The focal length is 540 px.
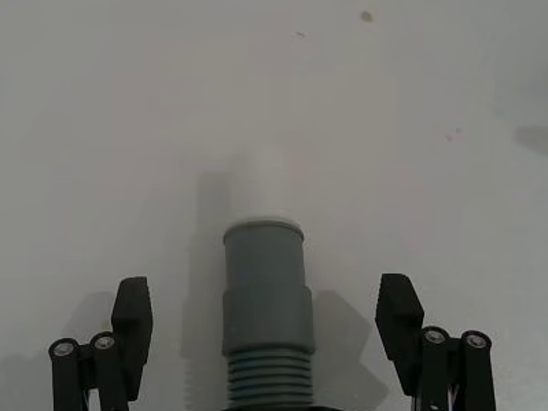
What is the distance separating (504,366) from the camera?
17.2cm

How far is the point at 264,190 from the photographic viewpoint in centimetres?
17.8

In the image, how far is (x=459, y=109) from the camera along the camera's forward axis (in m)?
0.217

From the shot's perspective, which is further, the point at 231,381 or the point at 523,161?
the point at 523,161

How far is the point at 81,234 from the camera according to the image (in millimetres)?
163

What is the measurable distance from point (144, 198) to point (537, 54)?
7.21 inches

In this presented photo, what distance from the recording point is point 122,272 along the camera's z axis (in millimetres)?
161

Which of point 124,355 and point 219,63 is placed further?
point 219,63

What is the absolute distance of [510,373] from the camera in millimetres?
171

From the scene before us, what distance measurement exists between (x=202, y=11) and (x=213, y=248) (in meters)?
0.094

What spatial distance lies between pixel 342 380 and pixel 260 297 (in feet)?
0.113

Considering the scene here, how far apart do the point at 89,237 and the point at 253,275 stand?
2.05 inches

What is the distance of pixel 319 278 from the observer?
0.169 meters

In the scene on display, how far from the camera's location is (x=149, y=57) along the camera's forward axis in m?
0.194

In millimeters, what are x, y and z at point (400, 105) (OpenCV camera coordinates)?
(48, -38, 210)

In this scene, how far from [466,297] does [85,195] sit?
0.418ft

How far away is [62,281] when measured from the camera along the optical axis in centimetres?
15.7

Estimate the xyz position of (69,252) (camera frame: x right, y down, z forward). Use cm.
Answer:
(-6.2, 1.4, 16.0)

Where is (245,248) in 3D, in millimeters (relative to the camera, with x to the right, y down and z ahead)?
(-9, 13, 162)

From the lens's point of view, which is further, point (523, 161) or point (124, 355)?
point (523, 161)

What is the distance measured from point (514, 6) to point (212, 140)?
0.534 feet
